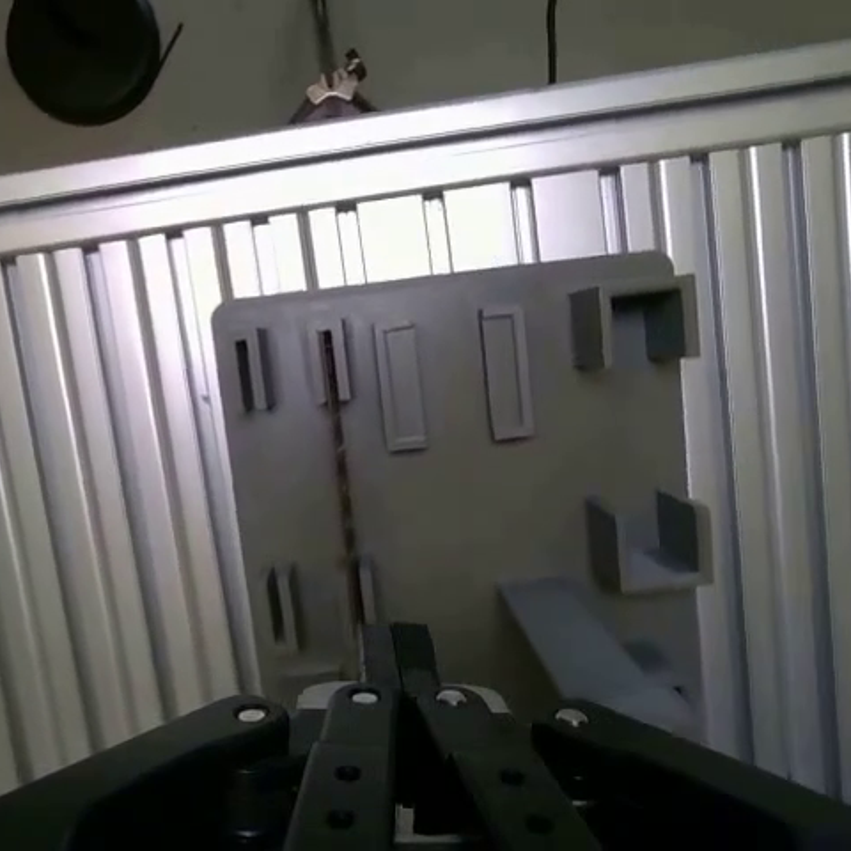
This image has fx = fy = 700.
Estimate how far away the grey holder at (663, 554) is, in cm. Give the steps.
Actual size ≈ 4.9 cm
Opposite edges: (590, 548), (708, 536)
Size in pixels = √((708 - 590)² + (548 - 536)²) = 119 px
Depth = focal length × actual size / size in pixels = 700 × 4.9 / 119 = 28.8 cm
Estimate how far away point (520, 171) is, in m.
0.310
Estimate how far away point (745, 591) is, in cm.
32.7
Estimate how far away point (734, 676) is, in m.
0.332
